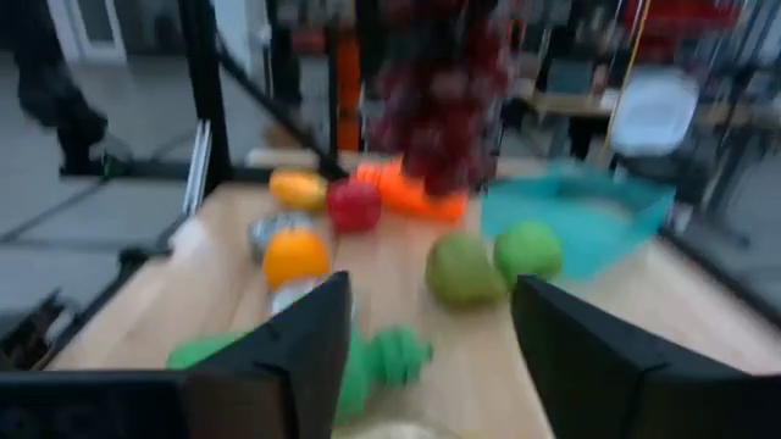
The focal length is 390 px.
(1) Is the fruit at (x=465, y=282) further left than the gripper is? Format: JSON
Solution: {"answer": false}
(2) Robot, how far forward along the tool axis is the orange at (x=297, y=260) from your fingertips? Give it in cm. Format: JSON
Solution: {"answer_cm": 27.2}
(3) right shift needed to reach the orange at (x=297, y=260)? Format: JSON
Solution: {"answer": false}
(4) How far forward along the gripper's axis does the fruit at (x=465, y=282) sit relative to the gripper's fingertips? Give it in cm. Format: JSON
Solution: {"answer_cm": 25.0}
